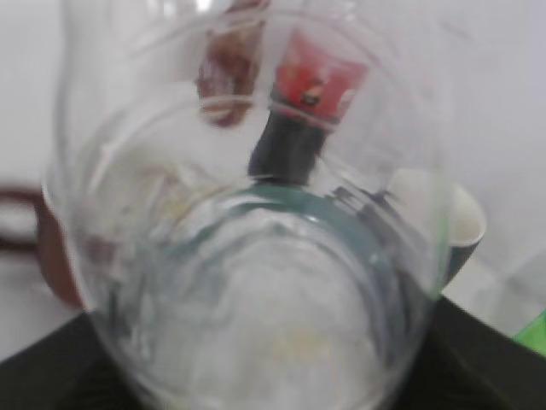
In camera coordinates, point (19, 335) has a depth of 23 centimetres.
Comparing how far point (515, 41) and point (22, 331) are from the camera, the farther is point (515, 41).
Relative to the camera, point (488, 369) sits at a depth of 6 centimetres.
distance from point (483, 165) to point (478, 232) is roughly 12 centimetres
